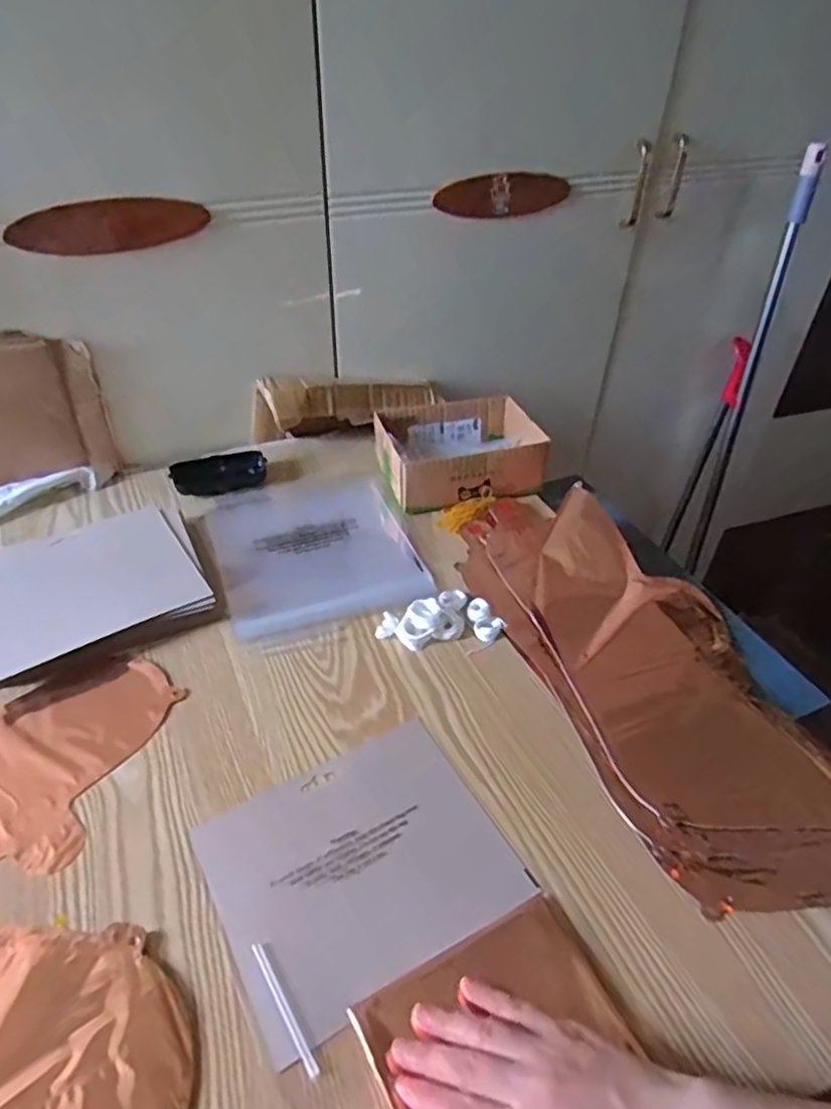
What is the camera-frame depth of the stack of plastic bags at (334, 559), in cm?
72.1
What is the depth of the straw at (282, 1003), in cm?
38.6
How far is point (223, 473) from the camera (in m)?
0.773
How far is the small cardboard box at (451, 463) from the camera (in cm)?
79.1
